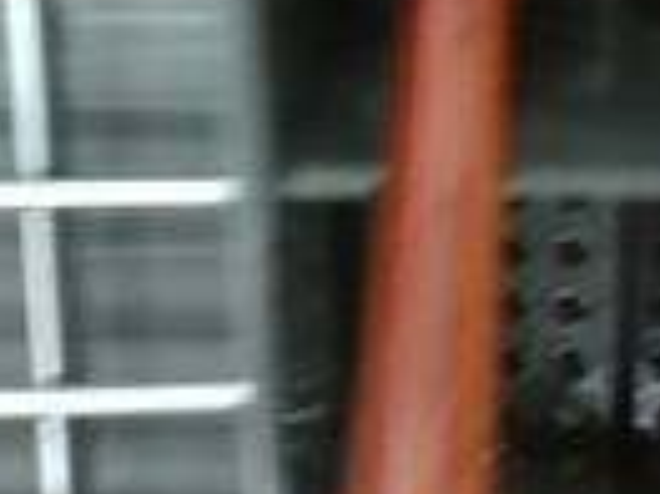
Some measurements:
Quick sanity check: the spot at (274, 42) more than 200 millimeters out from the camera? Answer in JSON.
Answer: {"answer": false}
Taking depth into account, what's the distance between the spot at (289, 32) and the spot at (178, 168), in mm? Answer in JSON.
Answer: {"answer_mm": 98}
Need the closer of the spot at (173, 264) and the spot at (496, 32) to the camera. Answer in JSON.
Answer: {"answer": "spot at (496, 32)"}
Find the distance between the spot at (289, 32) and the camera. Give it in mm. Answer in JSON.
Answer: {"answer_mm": 127}
